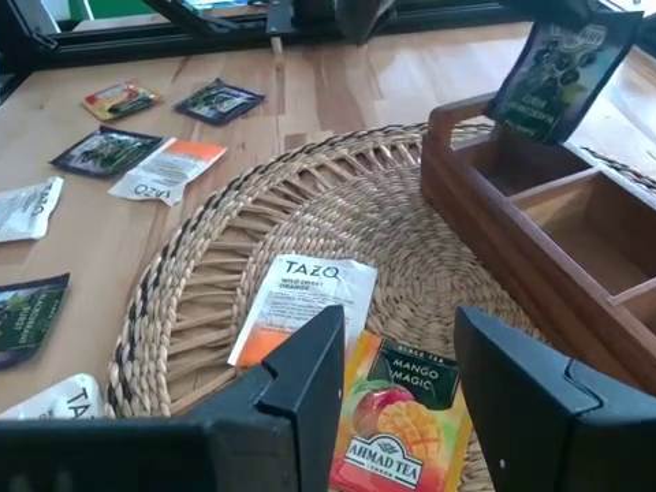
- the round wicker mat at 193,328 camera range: 26.2 centimetres
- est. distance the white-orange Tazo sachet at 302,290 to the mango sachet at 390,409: 8.7 centimetres
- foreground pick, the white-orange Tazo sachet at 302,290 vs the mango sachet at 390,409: the mango sachet
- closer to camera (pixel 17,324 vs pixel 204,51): pixel 17,324
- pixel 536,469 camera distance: 6.5 centimetres
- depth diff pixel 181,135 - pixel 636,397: 36.9 centimetres
